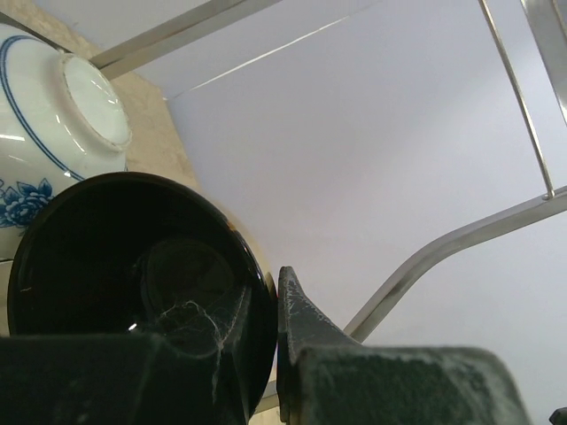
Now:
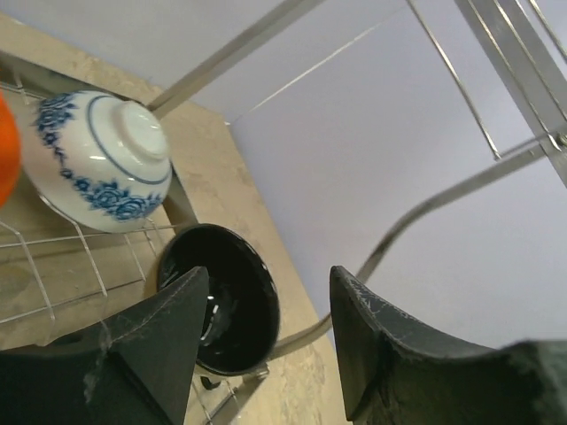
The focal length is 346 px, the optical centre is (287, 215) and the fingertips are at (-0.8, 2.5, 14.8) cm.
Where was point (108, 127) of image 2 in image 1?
[39, 89]
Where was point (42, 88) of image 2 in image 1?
out of view
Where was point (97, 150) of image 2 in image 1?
[12, 125]
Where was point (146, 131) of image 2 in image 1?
[101, 107]
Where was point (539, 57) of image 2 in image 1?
out of view
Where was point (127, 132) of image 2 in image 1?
[71, 103]
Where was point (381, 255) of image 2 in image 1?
[398, 297]
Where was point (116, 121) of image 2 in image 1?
[54, 83]
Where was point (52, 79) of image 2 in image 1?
out of view
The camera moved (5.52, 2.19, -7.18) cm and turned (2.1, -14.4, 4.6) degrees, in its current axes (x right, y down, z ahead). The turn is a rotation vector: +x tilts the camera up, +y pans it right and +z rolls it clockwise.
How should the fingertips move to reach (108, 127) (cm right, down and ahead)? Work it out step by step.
Same point in image 1: (39, 89)
Lens distortion: small
Corrected for the turn = (39, 89) rotated by (-2.1, 14.4, -4.6) degrees = (147, 133)
Shift in x = 147 - 108 = 39 px
Pixels from centre = 147 - 287 = -140 px
Depth = (focal length * move right - pixels from centre * move ahead) / shift = (346 * 5.52 - (-140) * (-7.18)) / 39 = (1909.92 - 1005.2) / 39 = 904.72 / 39 = 23.2 cm
Right of the camera: about -12.2 cm
Down from the camera: about -6.0 cm
From the fingertips = (right, down, depth) - fingertips = (-12.2, -6.0, 23.2) - (-0.8, 2.5, 14.8) = (-11.4, -8.5, 8.4) cm
Would closing now pinch that exact spot? no
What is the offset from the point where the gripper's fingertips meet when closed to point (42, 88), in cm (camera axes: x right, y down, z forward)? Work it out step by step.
Same point in image 1: out of view, so can't triangulate
Estimated depth: about 25.7 cm
Right of the camera: about -18.5 cm
Down from the camera: about -9.6 cm
From the fingertips = (right, down, depth) - fingertips = (-18.5, -9.6, 25.7) - (-0.8, 2.5, 14.8) = (-17.7, -12.1, 10.9) cm
Would closing now pinch that exact spot? no
